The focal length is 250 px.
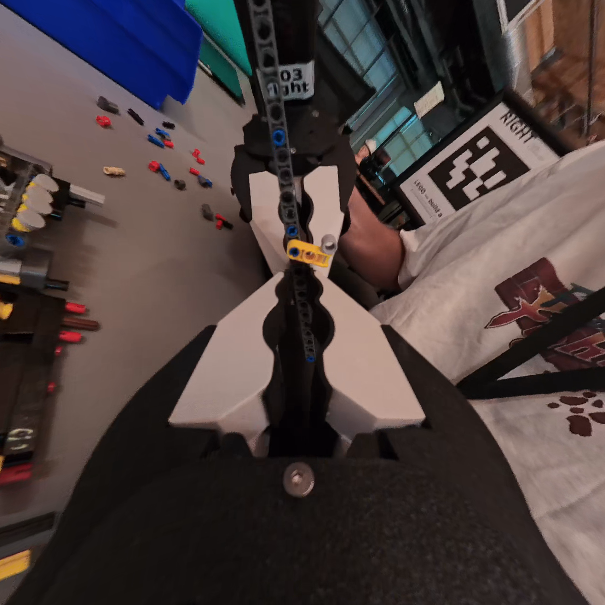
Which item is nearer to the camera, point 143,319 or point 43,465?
point 43,465

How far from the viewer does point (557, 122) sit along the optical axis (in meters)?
3.671

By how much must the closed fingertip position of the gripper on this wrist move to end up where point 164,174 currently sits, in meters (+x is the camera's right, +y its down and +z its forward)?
(-0.132, -0.109, 0.091)

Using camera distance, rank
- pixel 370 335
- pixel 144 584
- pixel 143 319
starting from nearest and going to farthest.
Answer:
pixel 144 584 < pixel 370 335 < pixel 143 319

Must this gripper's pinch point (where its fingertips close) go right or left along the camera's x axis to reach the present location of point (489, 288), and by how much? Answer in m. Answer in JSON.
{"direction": "right", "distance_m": 0.199}

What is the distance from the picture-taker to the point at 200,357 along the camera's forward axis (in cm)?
8.2

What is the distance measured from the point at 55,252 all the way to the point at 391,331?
17.8 centimetres

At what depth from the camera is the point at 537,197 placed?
0.281 metres

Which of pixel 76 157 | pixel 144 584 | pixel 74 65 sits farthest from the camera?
pixel 74 65

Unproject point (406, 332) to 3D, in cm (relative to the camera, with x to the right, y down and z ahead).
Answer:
(12.5, 3.6, 30.6)

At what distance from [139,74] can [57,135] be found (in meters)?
0.160

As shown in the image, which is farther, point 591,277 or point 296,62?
point 591,277

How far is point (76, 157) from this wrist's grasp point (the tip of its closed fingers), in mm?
191

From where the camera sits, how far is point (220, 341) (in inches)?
3.48

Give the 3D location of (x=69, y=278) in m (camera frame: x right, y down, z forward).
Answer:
(-0.126, -0.013, 0.137)

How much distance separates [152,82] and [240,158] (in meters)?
0.208

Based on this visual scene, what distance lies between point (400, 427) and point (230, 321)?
66 mm

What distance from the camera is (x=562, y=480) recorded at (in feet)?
0.624

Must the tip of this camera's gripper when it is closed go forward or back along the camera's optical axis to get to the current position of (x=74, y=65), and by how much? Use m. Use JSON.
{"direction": "forward", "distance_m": 0.091}

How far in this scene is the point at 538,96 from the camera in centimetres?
363.0

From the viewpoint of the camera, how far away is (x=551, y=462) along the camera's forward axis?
197mm

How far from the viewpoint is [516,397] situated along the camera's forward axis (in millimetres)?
228

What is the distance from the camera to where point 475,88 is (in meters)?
4.164

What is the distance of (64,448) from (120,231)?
13.5cm

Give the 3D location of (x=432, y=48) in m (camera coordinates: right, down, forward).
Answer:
(2.133, -4.160, 4.165)

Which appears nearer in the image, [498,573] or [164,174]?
[498,573]

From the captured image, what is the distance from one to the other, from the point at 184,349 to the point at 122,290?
10.1cm
